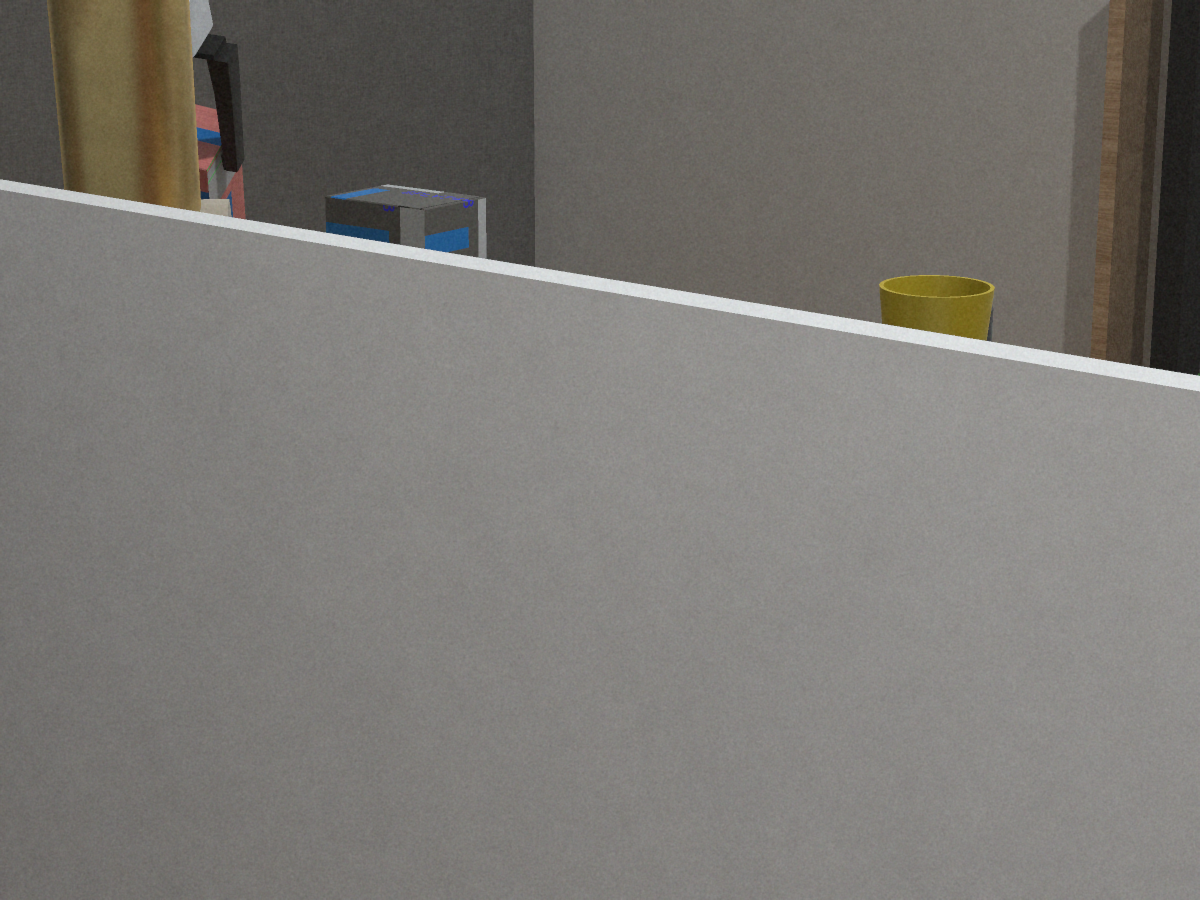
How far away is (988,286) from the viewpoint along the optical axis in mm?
1726

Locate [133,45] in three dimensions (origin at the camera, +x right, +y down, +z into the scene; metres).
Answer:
(-0.255, -0.222, 1.333)

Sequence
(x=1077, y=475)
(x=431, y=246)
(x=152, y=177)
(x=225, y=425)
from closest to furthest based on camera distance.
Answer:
(x=1077, y=475), (x=225, y=425), (x=152, y=177), (x=431, y=246)

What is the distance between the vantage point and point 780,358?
2.969ft

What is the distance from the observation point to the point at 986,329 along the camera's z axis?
5.624 feet

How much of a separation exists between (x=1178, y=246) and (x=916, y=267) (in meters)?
0.722

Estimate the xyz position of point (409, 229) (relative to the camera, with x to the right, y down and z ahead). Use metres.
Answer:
(-0.129, -0.149, 1.644)

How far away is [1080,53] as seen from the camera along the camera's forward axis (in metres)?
4.576

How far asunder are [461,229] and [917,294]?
33.9cm

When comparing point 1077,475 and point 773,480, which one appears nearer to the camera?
point 1077,475

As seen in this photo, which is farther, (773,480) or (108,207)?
(108,207)

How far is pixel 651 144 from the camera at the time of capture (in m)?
5.406

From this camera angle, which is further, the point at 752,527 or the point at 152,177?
the point at 152,177

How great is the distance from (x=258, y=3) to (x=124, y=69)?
3791mm

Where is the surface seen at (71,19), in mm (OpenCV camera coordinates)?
(-288, -235, 1329)

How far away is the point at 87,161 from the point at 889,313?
0.601 m

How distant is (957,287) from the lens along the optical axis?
1.754m

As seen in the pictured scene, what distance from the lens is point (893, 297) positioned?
1701 mm

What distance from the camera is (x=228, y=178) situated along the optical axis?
1.964 meters

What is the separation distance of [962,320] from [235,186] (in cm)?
63.7

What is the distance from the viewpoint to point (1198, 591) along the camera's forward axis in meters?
0.812

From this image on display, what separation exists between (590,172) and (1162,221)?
5.260 ft

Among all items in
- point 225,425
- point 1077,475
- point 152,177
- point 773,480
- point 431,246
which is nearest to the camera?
point 1077,475
